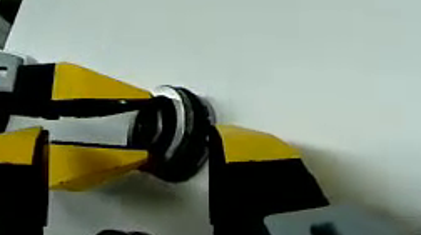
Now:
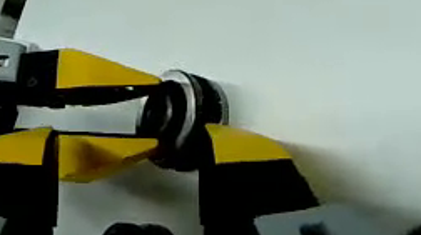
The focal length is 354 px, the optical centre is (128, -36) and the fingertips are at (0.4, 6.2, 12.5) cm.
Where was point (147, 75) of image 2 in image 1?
[140, 90]
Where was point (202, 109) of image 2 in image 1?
[192, 123]
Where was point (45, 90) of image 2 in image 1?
[41, 101]
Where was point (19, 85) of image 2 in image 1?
[15, 96]
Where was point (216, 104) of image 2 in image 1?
[205, 119]
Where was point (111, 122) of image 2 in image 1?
[103, 133]
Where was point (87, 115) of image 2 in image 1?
[80, 126]
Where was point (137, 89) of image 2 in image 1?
[130, 102]
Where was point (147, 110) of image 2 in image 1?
[139, 123]
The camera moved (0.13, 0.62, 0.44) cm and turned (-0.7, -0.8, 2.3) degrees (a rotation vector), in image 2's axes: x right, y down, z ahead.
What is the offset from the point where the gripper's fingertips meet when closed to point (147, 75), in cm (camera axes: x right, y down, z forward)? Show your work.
In image 1: (140, 90)
Lens distortion: too large to triangulate
Depth by eye ~ 14.8 cm
Right of the camera ~ 0.8 cm
Down from the camera ~ 4.8 cm
From the fingertips = (right, down, depth) - fingertips = (0.8, 4.8, 14.8) - (0.4, 6.2, 12.5) = (0.4, -1.4, 2.3) cm
Would the fingertips close on that exact spot? no
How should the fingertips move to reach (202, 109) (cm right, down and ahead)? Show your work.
In image 1: (192, 123)
Lens distortion: too large to triangulate
Depth by eye ~ 12.6 cm
Right of the camera ~ 2.8 cm
Down from the camera ~ 5.6 cm
From the fingertips = (right, down, depth) - fingertips = (2.8, 5.6, 12.6) - (0.4, 6.2, 12.5) = (2.4, -0.6, 0.1) cm
Would the fingertips close on that exact spot? maybe
